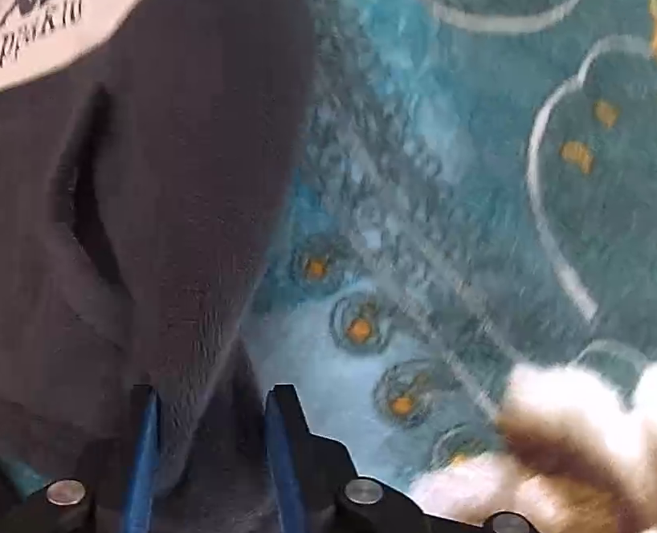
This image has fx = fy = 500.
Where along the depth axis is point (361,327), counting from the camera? Roughly 16 cm.
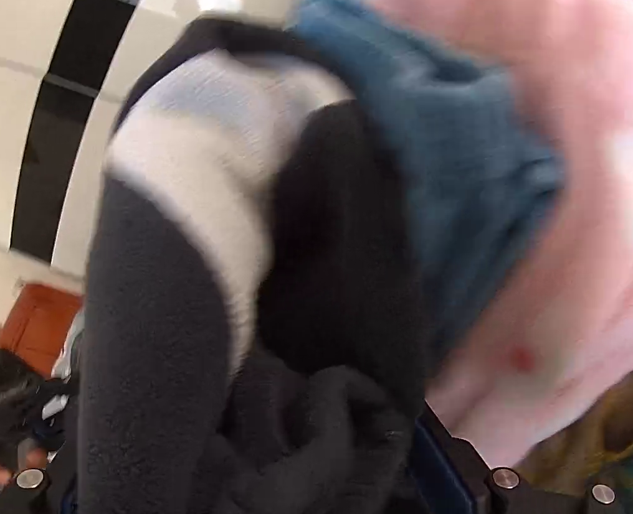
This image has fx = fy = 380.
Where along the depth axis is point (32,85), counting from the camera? Roughly 121 cm.
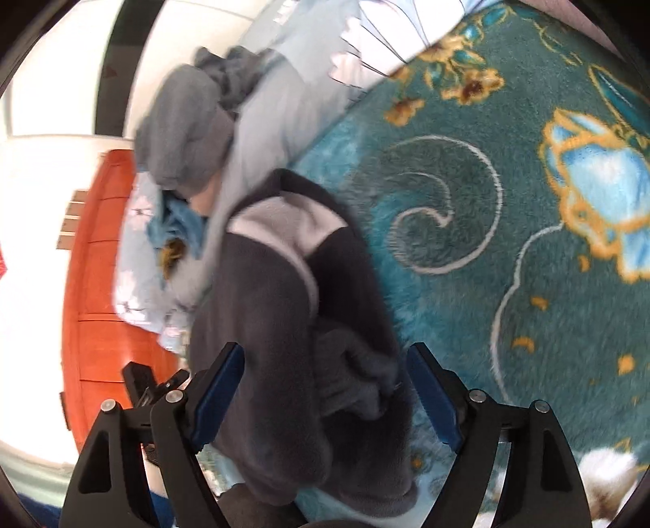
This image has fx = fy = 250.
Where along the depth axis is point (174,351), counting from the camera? Roughly 85 cm.
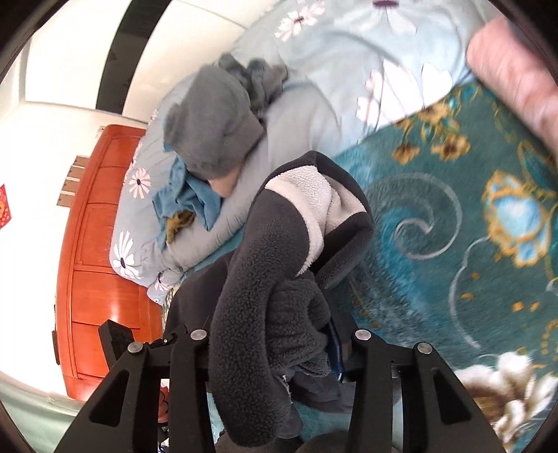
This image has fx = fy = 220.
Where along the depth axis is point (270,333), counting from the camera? Roughly 8 cm.
